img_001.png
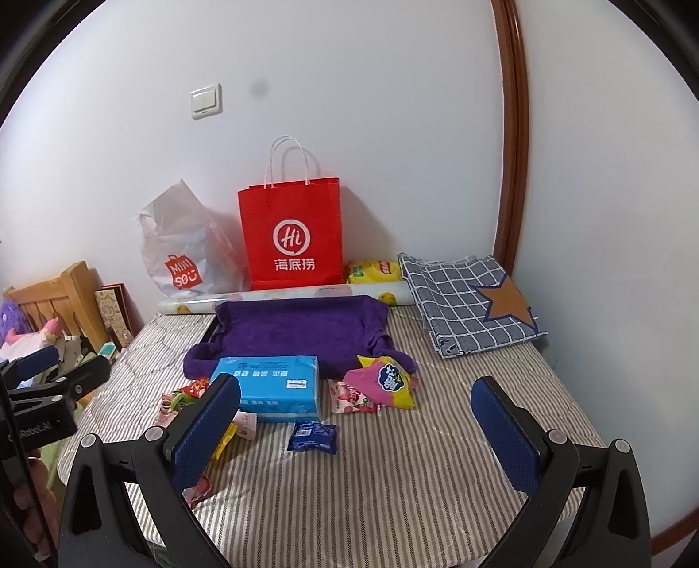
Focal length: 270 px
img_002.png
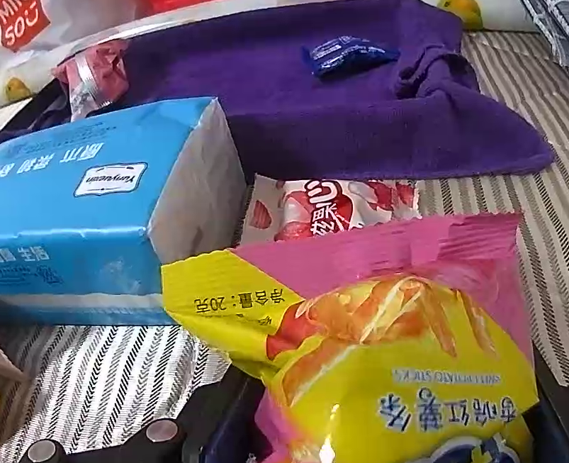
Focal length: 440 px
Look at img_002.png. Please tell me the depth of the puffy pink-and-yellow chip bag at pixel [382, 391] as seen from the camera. 7.3 cm
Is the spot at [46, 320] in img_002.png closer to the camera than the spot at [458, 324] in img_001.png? yes
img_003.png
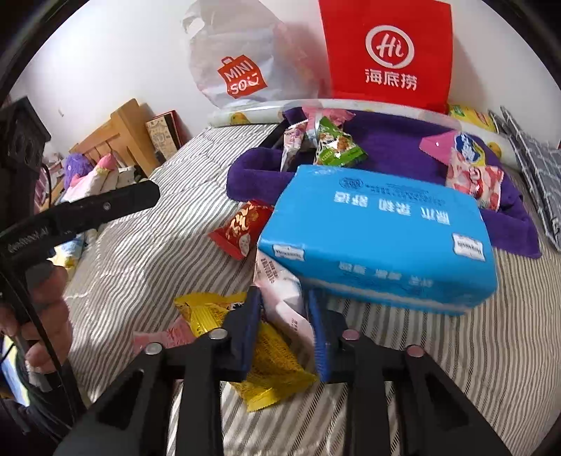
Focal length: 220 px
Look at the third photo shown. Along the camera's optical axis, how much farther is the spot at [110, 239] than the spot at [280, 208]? 11.2 cm
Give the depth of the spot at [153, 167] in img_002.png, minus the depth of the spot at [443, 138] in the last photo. -2.8 cm
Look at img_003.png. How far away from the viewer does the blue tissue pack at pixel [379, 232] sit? 11.4 cm
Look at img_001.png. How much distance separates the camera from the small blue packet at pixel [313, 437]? 29.6 cm
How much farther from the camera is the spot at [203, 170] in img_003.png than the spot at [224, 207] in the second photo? 12.9 cm
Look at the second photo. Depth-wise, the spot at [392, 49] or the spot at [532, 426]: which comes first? the spot at [532, 426]
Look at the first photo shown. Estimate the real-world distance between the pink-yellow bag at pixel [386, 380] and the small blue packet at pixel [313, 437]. 11.7 cm
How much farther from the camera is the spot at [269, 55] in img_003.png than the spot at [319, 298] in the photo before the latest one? 18.5 cm
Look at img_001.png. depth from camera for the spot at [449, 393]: 37.2 cm
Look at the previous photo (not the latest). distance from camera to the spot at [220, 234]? 17.6 cm
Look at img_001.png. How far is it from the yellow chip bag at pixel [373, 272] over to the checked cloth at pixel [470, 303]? 24.8 cm
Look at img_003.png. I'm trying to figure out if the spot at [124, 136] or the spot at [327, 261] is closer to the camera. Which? the spot at [327, 261]
